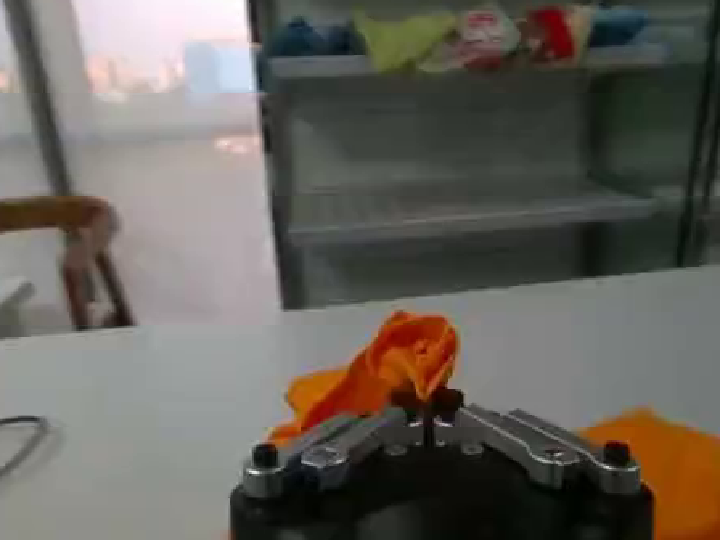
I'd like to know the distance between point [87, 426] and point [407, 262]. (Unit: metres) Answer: 1.2 metres
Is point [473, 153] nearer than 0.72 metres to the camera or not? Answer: no
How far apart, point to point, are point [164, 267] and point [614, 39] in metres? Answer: 1.5 metres
